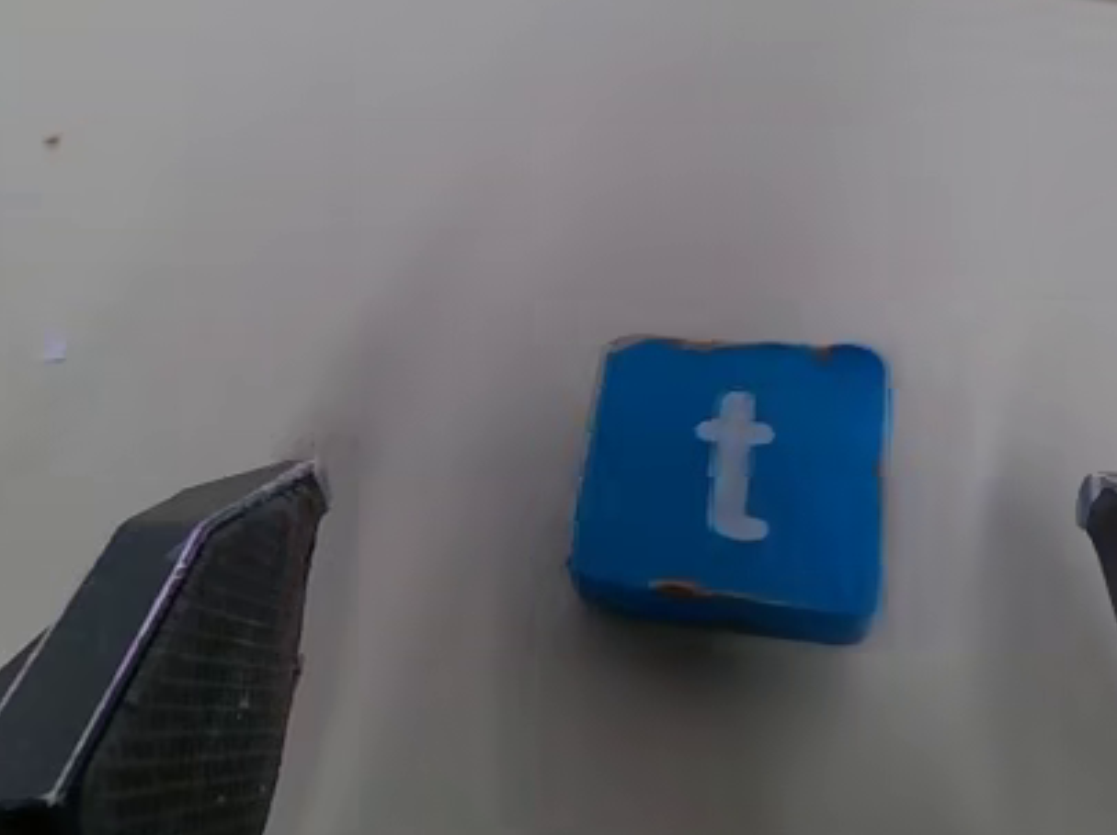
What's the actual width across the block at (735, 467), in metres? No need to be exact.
0.03 m

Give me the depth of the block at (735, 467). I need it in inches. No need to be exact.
4 in

